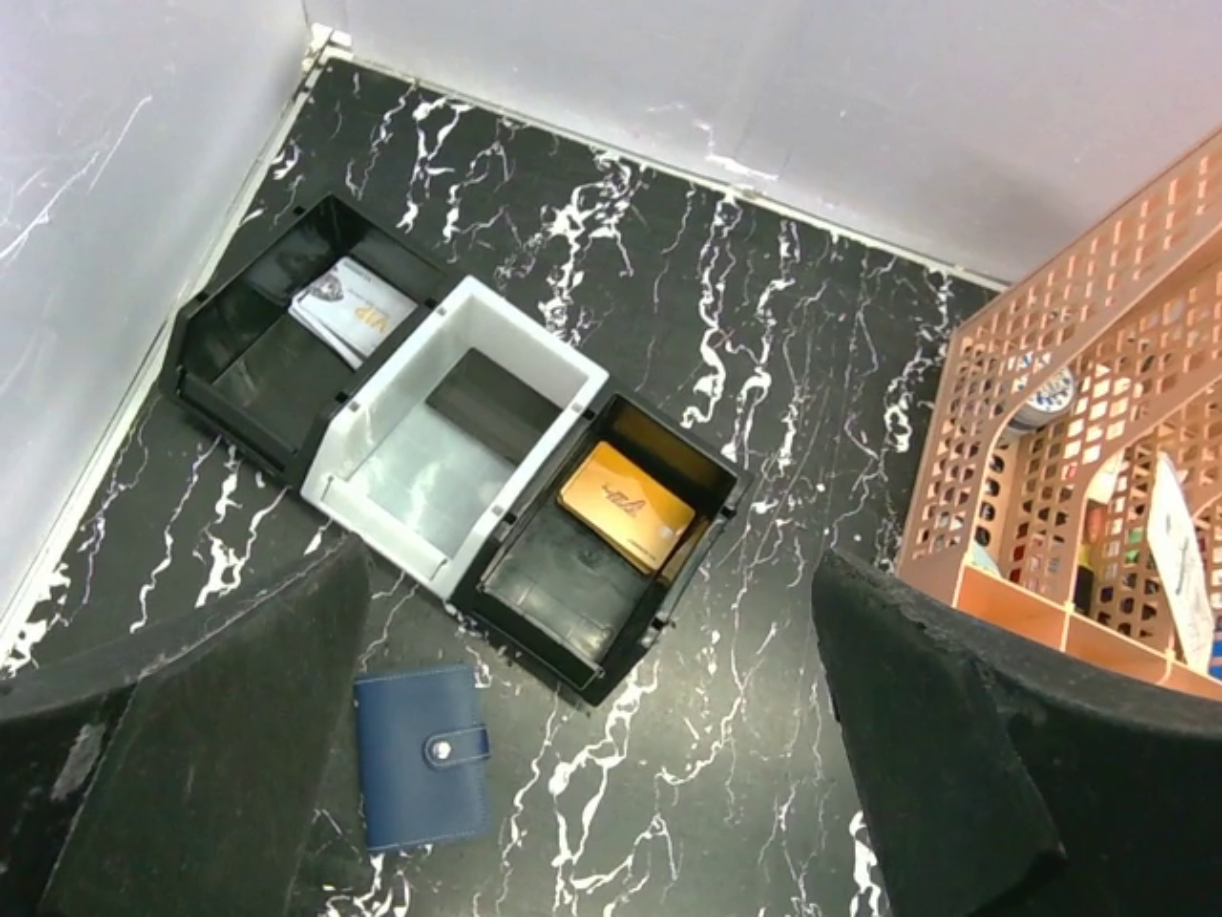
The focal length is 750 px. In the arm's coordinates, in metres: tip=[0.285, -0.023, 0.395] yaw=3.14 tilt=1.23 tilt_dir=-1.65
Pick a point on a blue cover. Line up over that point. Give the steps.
Blue cover: at (422, 734)
Where the gripper would land: (477, 686)
Offset right in the image ≈ -0.034 m
Offset up in the image ≈ -0.031 m
Image right, in the arm's axes = (cos(yaw), sin(yaw)) = (cos(3.14), sin(3.14)) = (-1.000, 0.002)
Image up, in the arm's axes = (-sin(yaw), cos(yaw)) = (-0.002, -1.000)
Move = offset right × image right + offset up × image up = -0.034 × (-1.000, 0.002) + (-0.031) × (-0.002, -1.000) = (0.034, 0.031) m
Target = tip + move = (0.285, -0.023) + (0.034, 0.031) = (0.319, 0.008) m
Distance to move = √(0.034² + 0.031²) = 0.046 m
Lined up before moving (within 0.02 m)? 0.046 ≥ 0.02, so no
